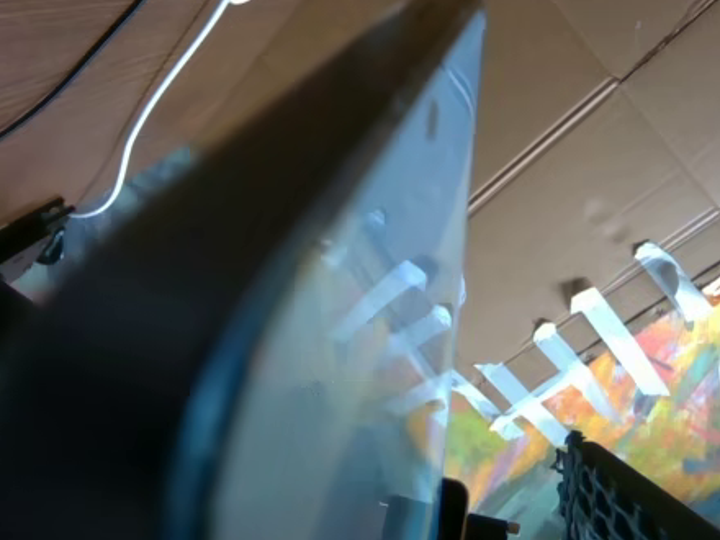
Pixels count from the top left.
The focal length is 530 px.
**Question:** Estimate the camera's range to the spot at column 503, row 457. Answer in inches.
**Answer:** 49 in

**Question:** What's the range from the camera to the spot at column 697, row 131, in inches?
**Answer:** 32 in

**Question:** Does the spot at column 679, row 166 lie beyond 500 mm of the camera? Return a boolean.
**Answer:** true

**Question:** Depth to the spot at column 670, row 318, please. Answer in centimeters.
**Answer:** 98 cm

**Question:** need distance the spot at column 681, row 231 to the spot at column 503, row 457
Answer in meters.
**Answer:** 0.65 m

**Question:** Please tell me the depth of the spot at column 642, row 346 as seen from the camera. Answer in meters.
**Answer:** 1.02 m

